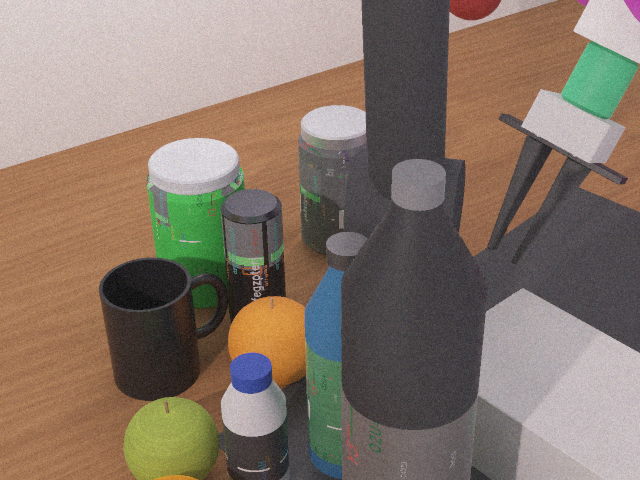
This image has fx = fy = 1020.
Looking at the jar at column 327, row 169 and the bottle at column 411, row 339, the camera sits closer to the bottle.
Looking at point column 557, row 161 and the mug at column 158, row 334, the camera sits closer to the mug at column 158, row 334.
Looking at point column 245, row 465 and point column 554, row 66, the camera sits closer to point column 245, row 465.
